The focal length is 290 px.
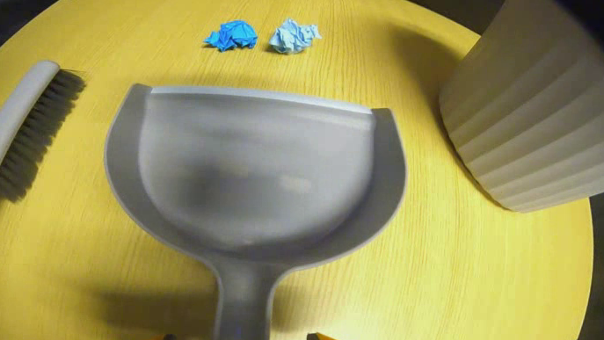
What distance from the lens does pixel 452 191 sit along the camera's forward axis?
23.2 cm

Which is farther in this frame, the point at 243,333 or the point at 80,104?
the point at 80,104

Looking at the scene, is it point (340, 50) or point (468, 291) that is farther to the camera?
point (340, 50)

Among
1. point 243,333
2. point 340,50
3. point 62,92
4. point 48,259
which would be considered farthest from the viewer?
point 340,50

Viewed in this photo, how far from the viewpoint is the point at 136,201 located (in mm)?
148

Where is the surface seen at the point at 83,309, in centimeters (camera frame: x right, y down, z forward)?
(-15.0, 10.7, 12.8)

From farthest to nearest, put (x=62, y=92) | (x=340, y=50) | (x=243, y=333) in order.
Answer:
(x=340, y=50) → (x=62, y=92) → (x=243, y=333)

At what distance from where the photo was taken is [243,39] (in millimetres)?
249

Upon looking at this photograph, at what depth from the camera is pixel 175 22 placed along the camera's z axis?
0.892ft

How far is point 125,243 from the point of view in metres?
0.16

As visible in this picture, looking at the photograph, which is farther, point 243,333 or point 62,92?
point 62,92

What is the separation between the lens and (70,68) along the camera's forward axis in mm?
218

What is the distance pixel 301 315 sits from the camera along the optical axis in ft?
0.53

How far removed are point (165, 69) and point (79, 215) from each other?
171 millimetres

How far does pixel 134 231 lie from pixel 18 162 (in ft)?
0.43

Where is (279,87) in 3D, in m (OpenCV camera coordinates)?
(-0.017, -0.085, 0.244)

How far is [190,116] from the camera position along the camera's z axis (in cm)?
20.3

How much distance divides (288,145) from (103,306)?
0.625 feet

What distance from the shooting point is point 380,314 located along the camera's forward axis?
172 mm

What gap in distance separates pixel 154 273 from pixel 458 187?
0.27m

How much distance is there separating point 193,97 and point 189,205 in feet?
0.32

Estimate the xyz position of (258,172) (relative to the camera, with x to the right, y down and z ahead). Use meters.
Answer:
(-0.030, 0.002, 0.191)

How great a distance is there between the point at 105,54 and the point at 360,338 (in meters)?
0.39
